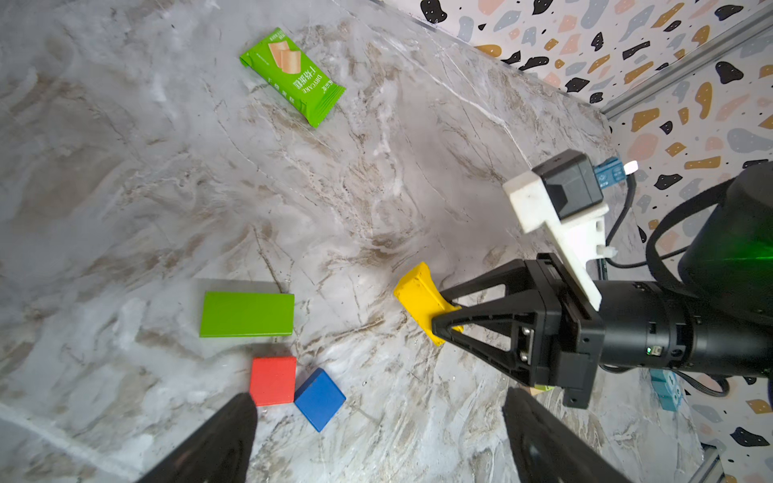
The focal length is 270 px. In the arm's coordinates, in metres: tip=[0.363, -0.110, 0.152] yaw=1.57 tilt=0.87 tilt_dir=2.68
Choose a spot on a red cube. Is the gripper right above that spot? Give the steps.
Red cube: at (272, 379)
Where the gripper would land: (298, 374)
Offset right in the image ≈ -0.018 m
Offset up in the image ≈ -0.002 m
Image right, in the arm's axes = (cos(yaw), sin(yaw)) = (cos(1.57), sin(1.57)) = (0.001, 1.000)
Image up, in the arm's axes = (-sin(yaw), cos(yaw)) = (-1.000, 0.001)
Move = offset right × image right + offset up × image up = -0.018 × (0.001, 1.000) + (-0.002) × (-1.000, 0.001) = (0.002, -0.018) m
Target = tip + move = (0.363, -0.110) + (0.002, -0.018) = (0.365, -0.128) m
Distance to move = √(0.002² + (-0.018)²) = 0.018 m
Lined up (within 0.02 m)? 0.018 < 0.02, so yes
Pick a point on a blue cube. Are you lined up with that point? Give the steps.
Blue cube: at (320, 398)
Where the gripper would land: (298, 374)
Offset right in the image ≈ 0.018 m
Offset up in the image ≈ -0.016 m
Image right, in the arm's axes = (cos(yaw), sin(yaw)) = (cos(1.57), sin(1.57)) = (0.001, 1.000)
Image up, in the arm's axes = (-sin(yaw), cos(yaw)) = (-1.000, 0.001)
Move = offset right × image right + offset up × image up = 0.018 × (0.001, 1.000) + (-0.016) × (-1.000, 0.001) = (0.016, 0.018) m
Target = tip + move = (0.363, -0.110) + (0.016, 0.018) = (0.379, -0.092) m
Distance to move = √(0.016² + 0.018²) = 0.024 m
Lined up (within 0.02 m)? 0.024 ≥ 0.02, so no
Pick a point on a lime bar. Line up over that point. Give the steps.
Lime bar: at (237, 314)
Where the gripper would land: (298, 374)
Offset right in the image ≈ -0.046 m
Offset up in the image ≈ 0.040 m
Image right, in the arm's axes = (cos(yaw), sin(yaw)) = (cos(1.57), sin(1.57)) = (0.001, 1.000)
Image up, in the arm's axes = (-sin(yaw), cos(yaw)) = (-1.000, 0.001)
Move = offset right × image right + offset up × image up = -0.046 × (0.001, 1.000) + 0.040 × (-1.000, 0.001) = (-0.040, -0.046) m
Target = tip + move = (0.363, -0.110) + (-0.040, -0.046) = (0.323, -0.156) m
Distance to move = √((-0.040)² + (-0.046)²) = 0.061 m
Lined up before moving (within 0.02 m)? 0.061 ≥ 0.02, so no
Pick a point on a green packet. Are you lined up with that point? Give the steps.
Green packet: at (275, 57)
Where the gripper would land: (298, 374)
Offset right in the image ≈ -0.044 m
Offset up in the image ≈ 0.256 m
Image right, in the arm's axes = (cos(yaw), sin(yaw)) = (cos(1.57), sin(1.57)) = (0.001, 1.000)
Image up, in the arm's axes = (-sin(yaw), cos(yaw)) = (-1.000, 0.001)
Move = offset right × image right + offset up × image up = -0.044 × (0.001, 1.000) + 0.256 × (-1.000, 0.001) = (-0.256, -0.044) m
Target = tip + move = (0.363, -0.110) + (-0.256, -0.044) = (0.107, -0.154) m
Distance to move = √((-0.256)² + (-0.044)²) = 0.260 m
Lined up (within 0.02 m)? 0.260 ≥ 0.02, so no
